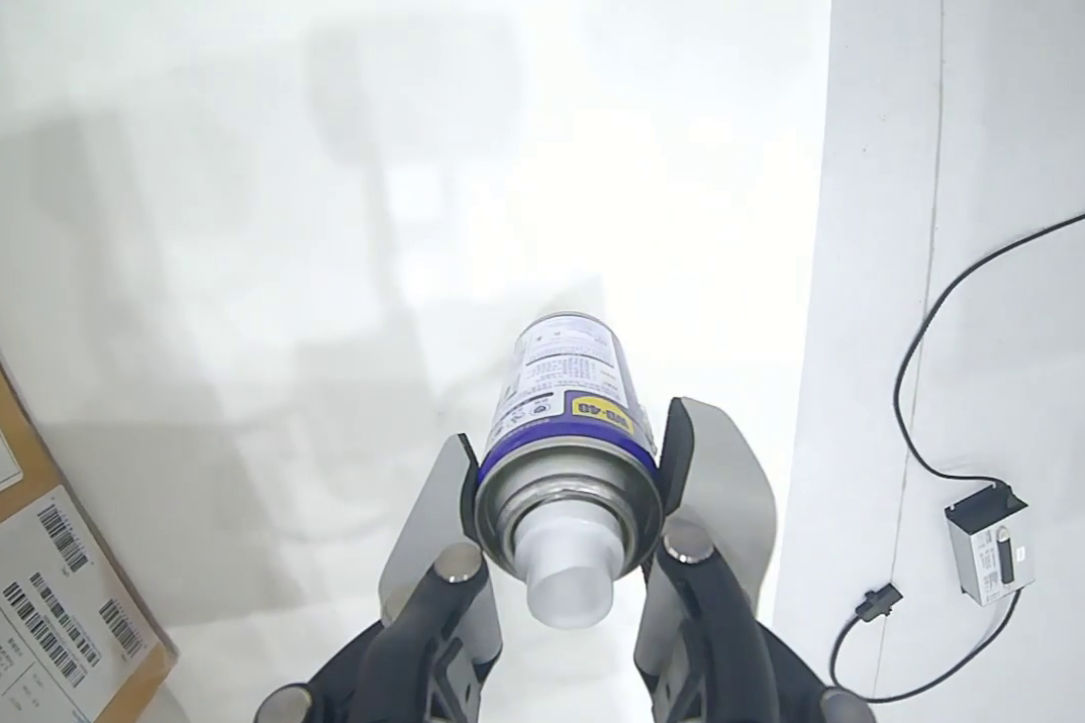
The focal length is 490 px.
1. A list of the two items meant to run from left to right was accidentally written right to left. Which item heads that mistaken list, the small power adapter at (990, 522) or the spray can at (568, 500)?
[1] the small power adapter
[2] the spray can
1
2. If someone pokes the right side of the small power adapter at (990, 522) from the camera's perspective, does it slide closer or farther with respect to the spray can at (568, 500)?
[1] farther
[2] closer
2
